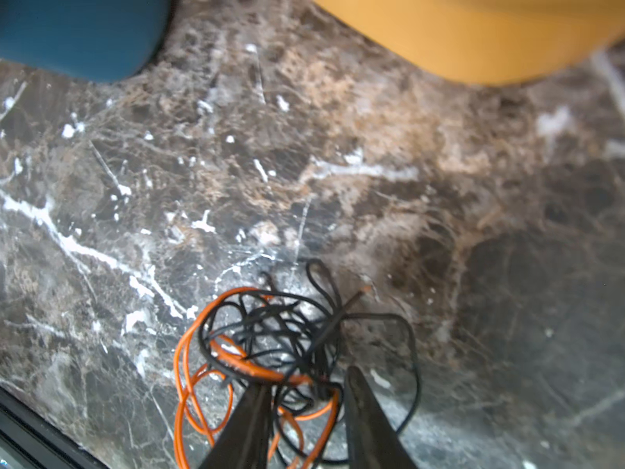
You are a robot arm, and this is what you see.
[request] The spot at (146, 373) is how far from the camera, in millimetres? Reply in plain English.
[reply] Measured from the camera, the spot at (146, 373) is 160 mm away.
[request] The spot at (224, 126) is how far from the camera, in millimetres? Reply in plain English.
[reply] Measured from the camera, the spot at (224, 126) is 119 mm away.
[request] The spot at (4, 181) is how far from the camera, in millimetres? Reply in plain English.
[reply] Measured from the camera, the spot at (4, 181) is 187 mm away.
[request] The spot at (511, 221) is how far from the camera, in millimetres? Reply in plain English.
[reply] Measured from the camera, the spot at (511, 221) is 88 mm away.
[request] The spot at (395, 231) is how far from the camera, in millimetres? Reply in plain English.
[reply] Measured from the camera, the spot at (395, 231) is 100 mm away.
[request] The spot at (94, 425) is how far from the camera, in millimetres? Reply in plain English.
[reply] Measured from the camera, the spot at (94, 425) is 188 mm away.
